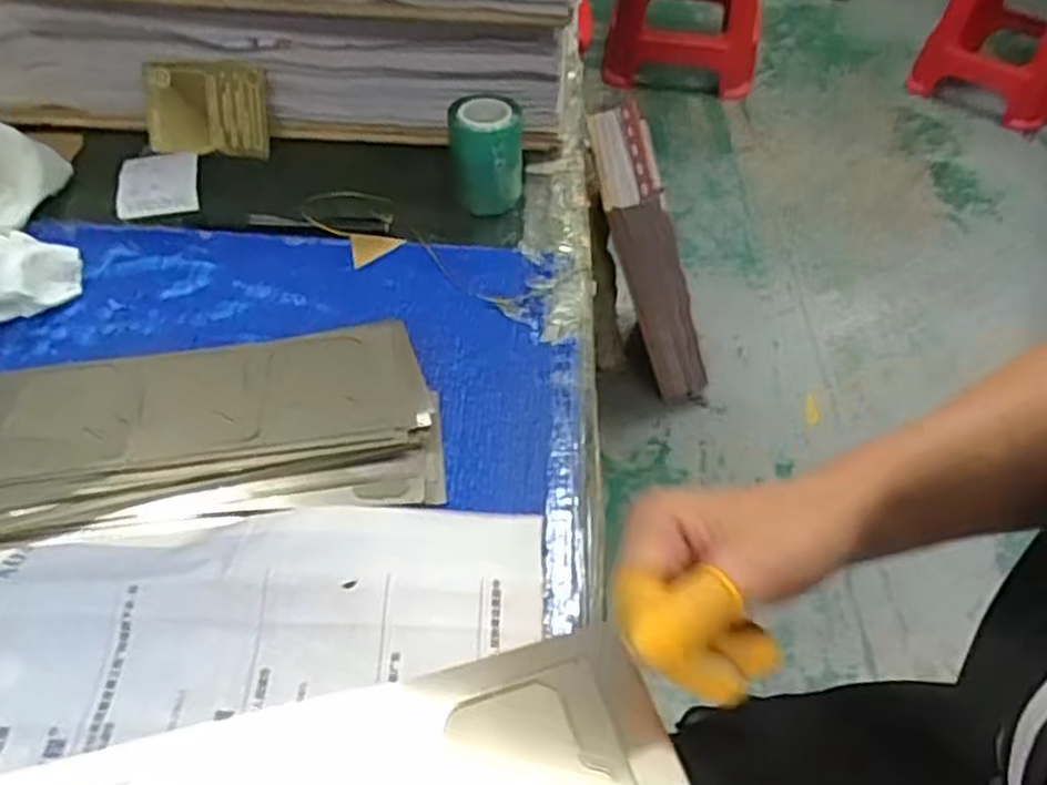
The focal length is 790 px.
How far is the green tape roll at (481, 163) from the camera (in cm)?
54.0
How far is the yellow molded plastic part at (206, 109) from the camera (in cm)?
57.7
